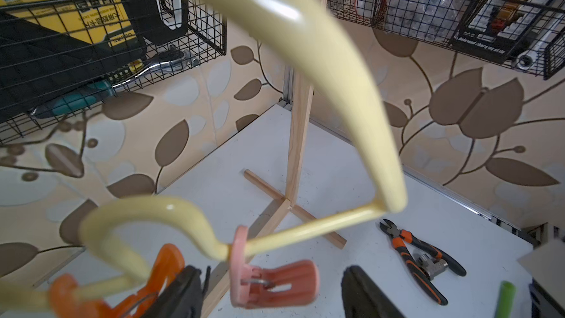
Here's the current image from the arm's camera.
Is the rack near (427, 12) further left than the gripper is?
no
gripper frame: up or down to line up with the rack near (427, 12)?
It's up.
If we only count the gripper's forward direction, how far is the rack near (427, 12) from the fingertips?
29.7 cm from the fingertips.
